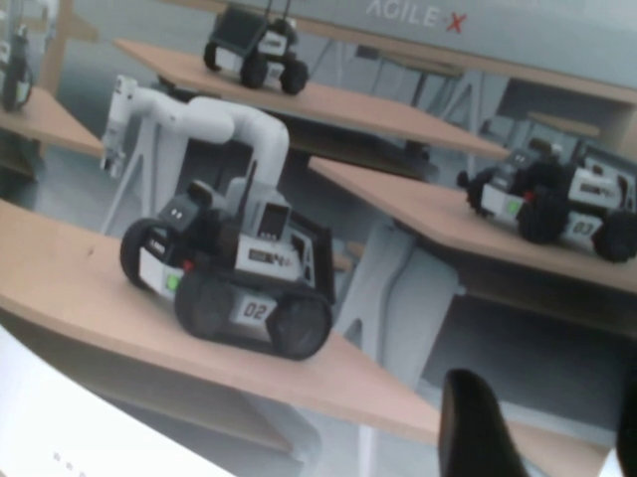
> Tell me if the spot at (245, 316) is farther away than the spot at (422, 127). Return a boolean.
True
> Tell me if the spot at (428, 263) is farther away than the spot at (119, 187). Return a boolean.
False
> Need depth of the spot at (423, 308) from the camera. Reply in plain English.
The distance between the lens and the spot at (423, 308) is 134 mm.
